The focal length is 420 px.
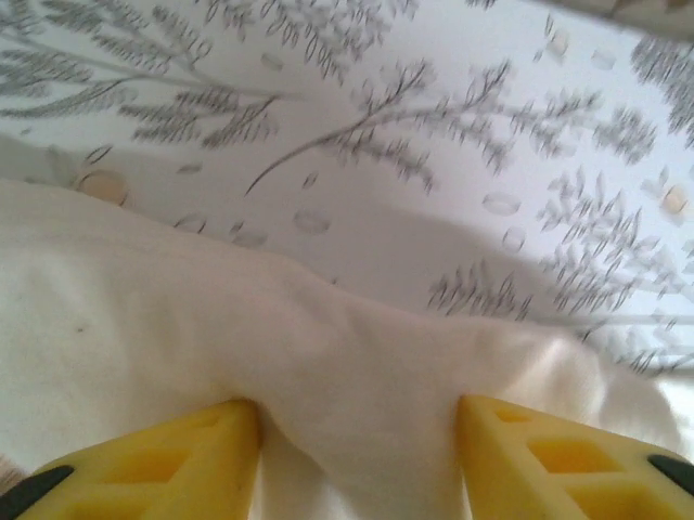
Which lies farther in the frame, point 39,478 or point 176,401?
point 176,401

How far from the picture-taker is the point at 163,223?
103mm

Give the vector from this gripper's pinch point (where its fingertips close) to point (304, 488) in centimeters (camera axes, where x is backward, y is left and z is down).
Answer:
(0.0, 1.2, 1.7)

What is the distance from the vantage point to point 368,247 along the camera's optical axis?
113 millimetres

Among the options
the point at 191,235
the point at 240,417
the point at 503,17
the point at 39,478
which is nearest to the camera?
the point at 39,478

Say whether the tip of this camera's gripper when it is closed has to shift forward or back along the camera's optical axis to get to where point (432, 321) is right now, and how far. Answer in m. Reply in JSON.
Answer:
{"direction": "forward", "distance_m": 0.017}

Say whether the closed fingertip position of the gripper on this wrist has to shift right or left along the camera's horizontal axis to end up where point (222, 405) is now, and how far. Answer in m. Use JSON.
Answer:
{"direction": "left", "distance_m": 0.028}

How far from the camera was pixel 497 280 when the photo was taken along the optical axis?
12.1 cm

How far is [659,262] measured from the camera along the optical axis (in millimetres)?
134

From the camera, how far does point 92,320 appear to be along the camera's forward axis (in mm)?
87

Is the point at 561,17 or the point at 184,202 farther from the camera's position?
the point at 561,17

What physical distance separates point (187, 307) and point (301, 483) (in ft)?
0.154

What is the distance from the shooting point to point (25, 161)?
0.097 meters

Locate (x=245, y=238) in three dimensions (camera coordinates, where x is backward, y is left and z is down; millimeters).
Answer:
(-107, 27, -6)

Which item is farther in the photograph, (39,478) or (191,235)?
(191,235)

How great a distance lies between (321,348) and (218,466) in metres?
0.032

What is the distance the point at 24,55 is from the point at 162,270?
6.3 centimetres

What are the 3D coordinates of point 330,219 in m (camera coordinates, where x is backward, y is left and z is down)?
(-0.112, 0.005, -0.011)

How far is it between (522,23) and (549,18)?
11mm

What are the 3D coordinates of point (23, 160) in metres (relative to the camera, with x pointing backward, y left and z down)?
(-0.097, 0.076, -0.023)

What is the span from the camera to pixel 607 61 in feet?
0.448

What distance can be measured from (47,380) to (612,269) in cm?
15.2

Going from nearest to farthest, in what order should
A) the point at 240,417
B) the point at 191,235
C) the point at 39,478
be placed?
the point at 39,478 → the point at 240,417 → the point at 191,235

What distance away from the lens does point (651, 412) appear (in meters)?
0.126

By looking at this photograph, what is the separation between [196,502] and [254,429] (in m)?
0.029

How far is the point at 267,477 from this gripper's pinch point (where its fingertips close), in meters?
0.025

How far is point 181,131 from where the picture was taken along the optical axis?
10.5cm
